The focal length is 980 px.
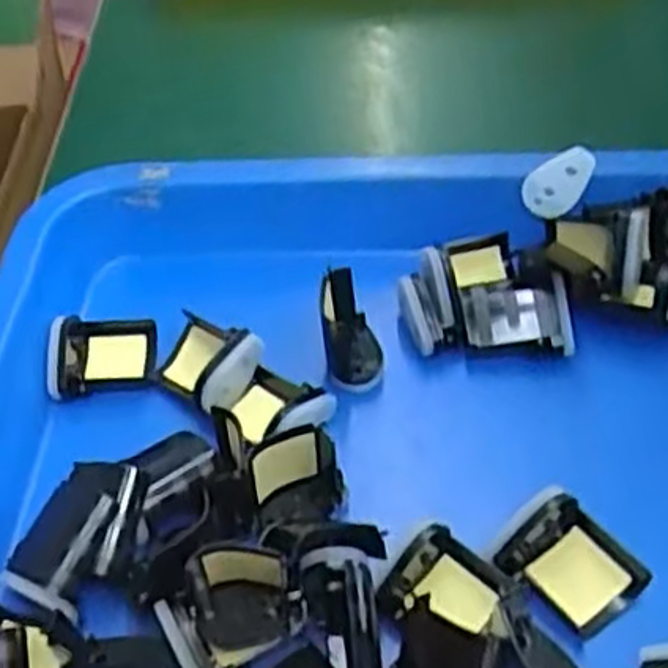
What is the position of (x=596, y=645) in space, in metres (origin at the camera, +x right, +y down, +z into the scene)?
(0.085, 0.101, 0.329)

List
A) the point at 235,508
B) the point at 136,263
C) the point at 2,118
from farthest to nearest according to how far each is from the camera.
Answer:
the point at 2,118
the point at 136,263
the point at 235,508

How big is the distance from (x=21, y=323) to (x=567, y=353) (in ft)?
0.73

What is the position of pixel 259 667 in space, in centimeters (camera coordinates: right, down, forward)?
(-2.4, 10.6, 31.4)

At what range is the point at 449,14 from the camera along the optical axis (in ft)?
2.04

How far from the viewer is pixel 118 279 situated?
0.47 m

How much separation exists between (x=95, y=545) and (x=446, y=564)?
0.400ft

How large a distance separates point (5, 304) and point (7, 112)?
819mm

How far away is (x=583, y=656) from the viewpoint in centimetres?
32.6

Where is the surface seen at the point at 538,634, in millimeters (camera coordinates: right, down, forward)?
(65, 96, 322)

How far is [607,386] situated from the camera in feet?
1.29

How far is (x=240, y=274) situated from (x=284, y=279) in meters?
0.02

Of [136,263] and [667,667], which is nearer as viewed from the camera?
[667,667]

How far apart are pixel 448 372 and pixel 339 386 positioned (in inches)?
1.81

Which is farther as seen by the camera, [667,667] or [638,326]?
[638,326]

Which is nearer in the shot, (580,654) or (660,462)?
(580,654)

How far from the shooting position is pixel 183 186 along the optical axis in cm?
44.1

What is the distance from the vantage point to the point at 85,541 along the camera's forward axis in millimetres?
331

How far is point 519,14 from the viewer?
63.3cm

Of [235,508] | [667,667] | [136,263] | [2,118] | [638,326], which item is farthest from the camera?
[2,118]

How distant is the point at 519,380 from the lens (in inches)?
15.80

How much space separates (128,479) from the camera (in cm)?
33.8
